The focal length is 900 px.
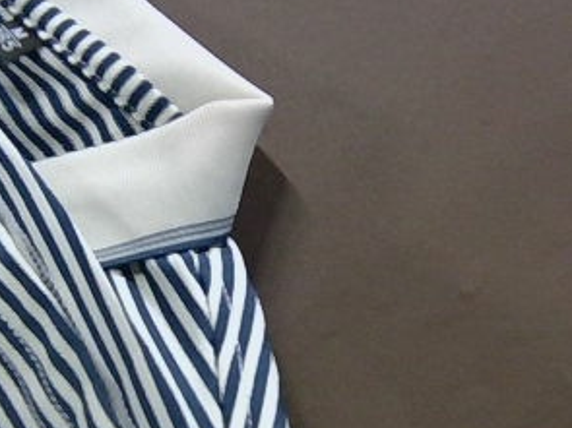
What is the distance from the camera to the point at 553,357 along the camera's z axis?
26.4 cm

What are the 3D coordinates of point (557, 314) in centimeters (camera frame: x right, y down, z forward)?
(8.0, 3.0, 26.6)

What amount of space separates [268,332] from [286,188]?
0.044m

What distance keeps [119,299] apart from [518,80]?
0.137 m

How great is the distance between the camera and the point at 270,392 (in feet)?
0.847

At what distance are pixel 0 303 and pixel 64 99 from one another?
2.57 inches

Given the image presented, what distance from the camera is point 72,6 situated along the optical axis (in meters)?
0.276

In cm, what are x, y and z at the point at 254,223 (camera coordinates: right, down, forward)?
(-0.9, 0.3, 27.1)

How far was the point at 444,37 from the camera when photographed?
0.281 metres

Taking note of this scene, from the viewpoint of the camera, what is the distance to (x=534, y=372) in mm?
264

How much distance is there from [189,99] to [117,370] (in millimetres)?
83

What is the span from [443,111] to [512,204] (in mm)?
35

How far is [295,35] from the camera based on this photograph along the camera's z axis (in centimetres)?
28.1

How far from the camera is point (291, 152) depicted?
274 mm

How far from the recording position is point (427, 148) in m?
0.275

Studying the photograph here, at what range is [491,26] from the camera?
0.923 feet

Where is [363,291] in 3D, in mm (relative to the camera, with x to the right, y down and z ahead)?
(23, 23, 267)
